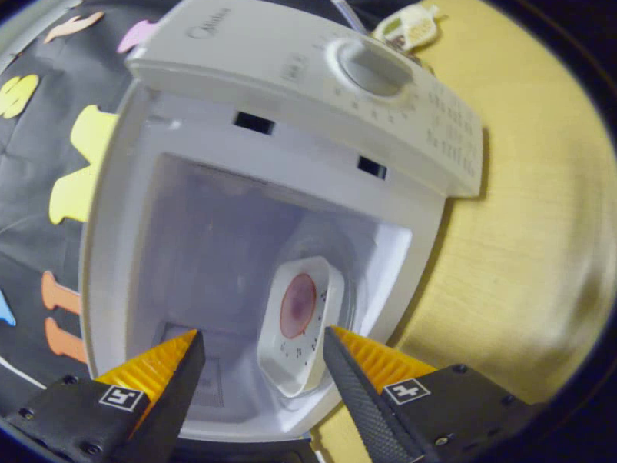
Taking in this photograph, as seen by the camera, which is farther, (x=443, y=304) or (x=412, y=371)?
(x=443, y=304)

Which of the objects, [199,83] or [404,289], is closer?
[199,83]

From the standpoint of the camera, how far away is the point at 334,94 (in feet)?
0.338

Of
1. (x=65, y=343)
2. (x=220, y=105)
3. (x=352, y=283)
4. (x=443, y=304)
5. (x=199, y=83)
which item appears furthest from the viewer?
(x=65, y=343)

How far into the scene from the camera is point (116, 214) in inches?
4.10

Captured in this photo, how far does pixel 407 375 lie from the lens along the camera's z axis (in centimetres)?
8.8

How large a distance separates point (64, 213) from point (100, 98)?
361 millimetres

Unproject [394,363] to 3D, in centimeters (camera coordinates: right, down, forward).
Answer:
(4.7, 7.2, 10.2)

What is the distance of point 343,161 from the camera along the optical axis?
0.484ft

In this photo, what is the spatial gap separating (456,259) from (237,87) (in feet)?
0.687

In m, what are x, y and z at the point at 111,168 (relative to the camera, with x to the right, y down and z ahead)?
(-0.102, -0.040, 0.097)

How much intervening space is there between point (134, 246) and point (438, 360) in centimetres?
24.5

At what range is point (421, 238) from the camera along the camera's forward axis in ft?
0.614

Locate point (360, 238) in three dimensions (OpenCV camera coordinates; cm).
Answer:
(5.2, 0.8, 24.1)

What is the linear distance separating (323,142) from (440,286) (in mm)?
164

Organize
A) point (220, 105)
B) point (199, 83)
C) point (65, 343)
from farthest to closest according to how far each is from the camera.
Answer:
point (65, 343)
point (220, 105)
point (199, 83)

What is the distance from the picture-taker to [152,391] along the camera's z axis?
0.190ft

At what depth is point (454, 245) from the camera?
190mm

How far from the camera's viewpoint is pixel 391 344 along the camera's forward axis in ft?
0.704

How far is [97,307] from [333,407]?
0.264 m

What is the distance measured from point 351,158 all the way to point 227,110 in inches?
3.19

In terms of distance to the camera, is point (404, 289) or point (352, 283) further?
point (352, 283)

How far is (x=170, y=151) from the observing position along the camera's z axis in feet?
0.358
